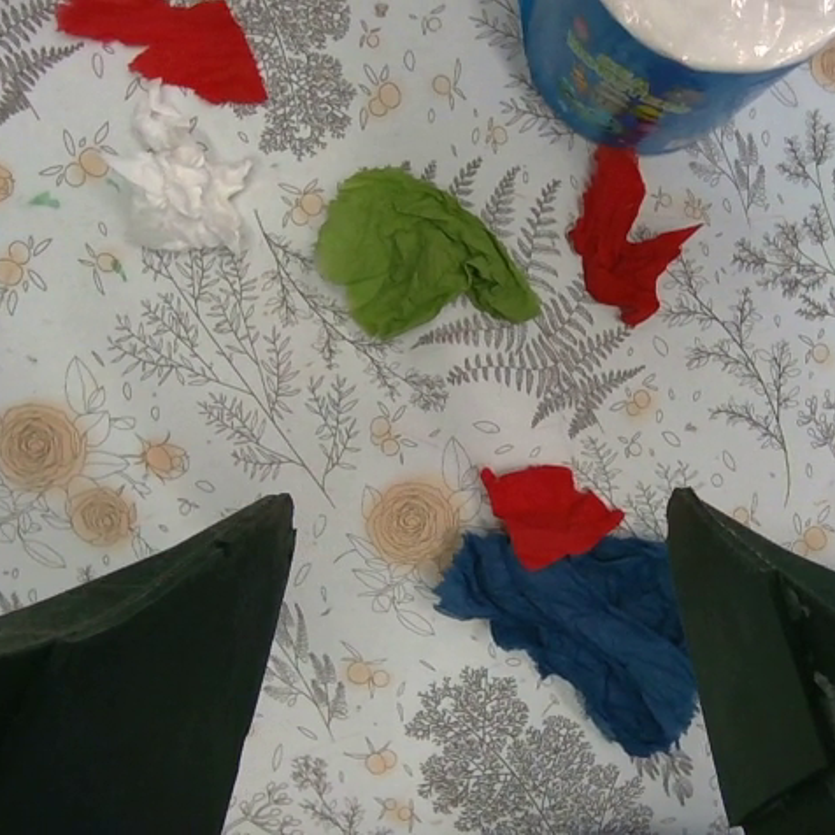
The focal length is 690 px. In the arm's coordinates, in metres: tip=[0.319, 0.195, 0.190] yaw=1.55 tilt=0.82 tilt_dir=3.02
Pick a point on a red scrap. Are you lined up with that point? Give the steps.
Red scrap: pixel (199, 49)
Going straight down, the gripper lands at: (444, 440)
Error right in the picture ≈ -0.107 m
Error up in the picture ≈ 0.171 m
Picture right, in the arm's axes = (cos(yaw), sin(yaw)) = (cos(1.55), sin(1.55)) = (0.021, 1.000)
Picture up, in the arm's axes = (-sin(yaw), cos(yaw)) = (-1.000, 0.021)
Move = error right · picture right + error up · picture up = -0.107 · (0.021, 1.000) + 0.171 · (-1.000, 0.021) = (-0.173, -0.103) m
Target = tip + move = (0.319, 0.195) + (-0.173, -0.103) = (0.146, 0.092) m
Distance to move = √((-0.173)² + (-0.103)²) = 0.201 m
Lined up (within 0.02 m)? 0.201 ≥ 0.02, so no
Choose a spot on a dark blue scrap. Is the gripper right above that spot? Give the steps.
Dark blue scrap: pixel (593, 616)
Going straight down, the gripper lands at: (444, 440)
Error right in the picture ≈ 0.067 m
Error up in the picture ≈ -0.080 m
Picture right, in the arm's axes = (cos(yaw), sin(yaw)) = (cos(1.55), sin(1.55)) = (0.021, 1.000)
Picture up, in the arm's axes = (-sin(yaw), cos(yaw)) = (-1.000, 0.021)
Move = error right · picture right + error up · picture up = 0.067 · (0.021, 1.000) + (-0.080) · (-1.000, 0.021) = (0.081, 0.065) m
Target = tip + move = (0.319, 0.195) + (0.081, 0.065) = (0.400, 0.260) m
Distance to move = √(0.081² + 0.065²) = 0.104 m
Lined up (within 0.02 m)? 0.104 ≥ 0.02, so no
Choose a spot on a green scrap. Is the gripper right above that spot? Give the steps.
Green scrap: pixel (402, 242)
Going straight down, the gripper lands at: (444, 440)
Error right in the picture ≈ -0.019 m
Error up in the picture ≈ 0.088 m
Picture right, in the arm's axes = (cos(yaw), sin(yaw)) = (cos(1.55), sin(1.55)) = (0.021, 1.000)
Picture up, in the arm's axes = (-sin(yaw), cos(yaw)) = (-1.000, 0.021)
Move = error right · picture right + error up · picture up = -0.019 · (0.021, 1.000) + 0.088 · (-1.000, 0.021) = (-0.088, -0.017) m
Target = tip + move = (0.319, 0.195) + (-0.088, -0.017) = (0.231, 0.178) m
Distance to move = √((-0.088)² + (-0.017)²) = 0.090 m
Lined up (within 0.02 m)? 0.090 ≥ 0.02, so no
